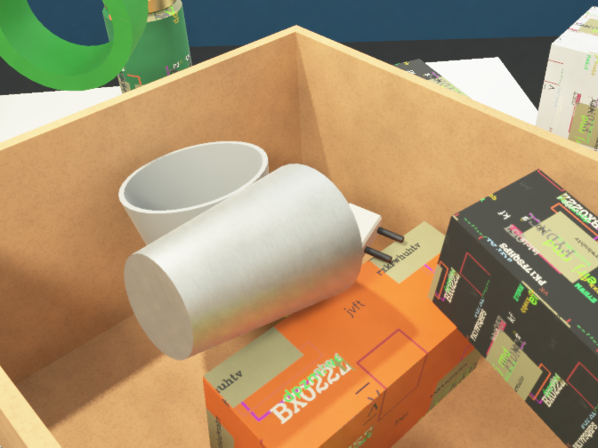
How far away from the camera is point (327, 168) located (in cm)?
54.2

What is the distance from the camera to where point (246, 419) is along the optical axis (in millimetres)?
325

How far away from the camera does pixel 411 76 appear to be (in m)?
0.43

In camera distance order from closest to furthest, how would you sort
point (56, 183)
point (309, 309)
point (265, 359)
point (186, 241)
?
point (186, 241) < point (265, 359) < point (309, 309) < point (56, 183)

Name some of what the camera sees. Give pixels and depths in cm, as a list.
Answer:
- box (570, 312): 29.2 cm
- cup (246, 262): 30.6 cm

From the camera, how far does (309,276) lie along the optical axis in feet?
1.07

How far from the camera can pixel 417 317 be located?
0.37 metres

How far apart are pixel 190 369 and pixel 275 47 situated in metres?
0.23

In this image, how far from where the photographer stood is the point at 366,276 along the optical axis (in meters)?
0.39

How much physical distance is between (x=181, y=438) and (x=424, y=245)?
0.19 m

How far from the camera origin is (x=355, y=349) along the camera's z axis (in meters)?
0.35

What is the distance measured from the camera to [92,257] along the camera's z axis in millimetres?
462

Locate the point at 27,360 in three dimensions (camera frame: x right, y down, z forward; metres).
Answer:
(-0.182, 0.092, 0.465)

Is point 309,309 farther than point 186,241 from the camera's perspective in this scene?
Yes

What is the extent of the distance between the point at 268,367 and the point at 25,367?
20.9cm

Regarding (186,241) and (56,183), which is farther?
(56,183)

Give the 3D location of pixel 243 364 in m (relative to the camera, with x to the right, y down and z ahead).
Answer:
(-0.028, 0.072, 0.346)

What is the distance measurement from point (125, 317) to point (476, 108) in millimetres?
293
